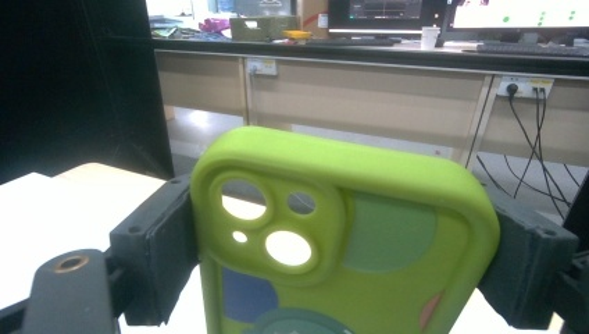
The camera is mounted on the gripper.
<question>How much further from the camera does pixel <441, 22> appear to be than pixel <53, 226>?</question>
<answer>44.9 inches</answer>
<question>Out of pixel <99, 242> and pixel <157, 309>, which is closer in?</question>
<answer>pixel <157, 309></answer>
<question>Compute the norm of the vector from pixel <441, 22> to pixel <53, 226>.</question>
<answer>70.0 inches</answer>
<question>distance from camera to pixel <43, 128>?</question>
<answer>48.0 inches</answer>
<question>From this vantage point, how far off is pixel <470, 251>?</question>
<answer>2.9 inches</answer>
<question>Say how far pixel <468, 27> is from pixel <470, 251>.</question>
<answer>71.5 inches</answer>
<question>Depth estimate for pixel <468, 27>, please.</question>
<answer>59.5 inches</answer>
